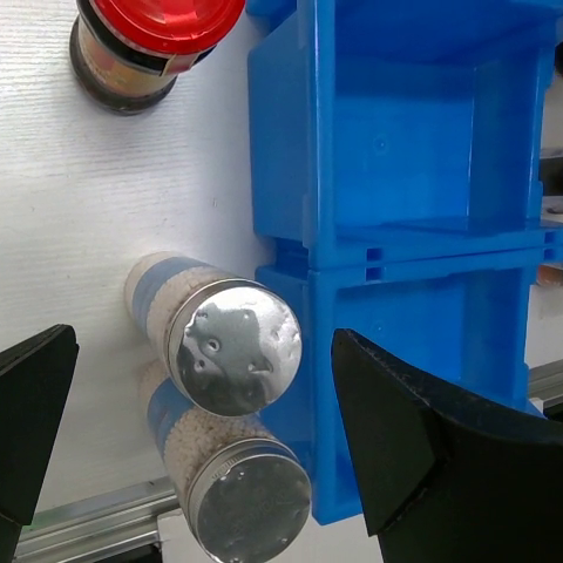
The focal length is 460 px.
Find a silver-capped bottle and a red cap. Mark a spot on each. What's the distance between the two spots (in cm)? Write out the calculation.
Silver-capped bottle: pixel (224, 334), depth ≈ 18.8 cm
Red cap: pixel (164, 26), depth ≈ 17.2 cm
Gap across the image ≈ 12.0 cm
Depth gap = 18.8 - 17.2 = 1.6 cm
Total distance = √(gap across the image² + depth gap²) = √(12.0² + 1.6²) = 12.1 cm
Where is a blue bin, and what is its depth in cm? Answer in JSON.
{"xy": [397, 108], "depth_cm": 36.3}
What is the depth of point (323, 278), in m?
0.241
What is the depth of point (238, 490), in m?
0.200
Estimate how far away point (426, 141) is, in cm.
37.7
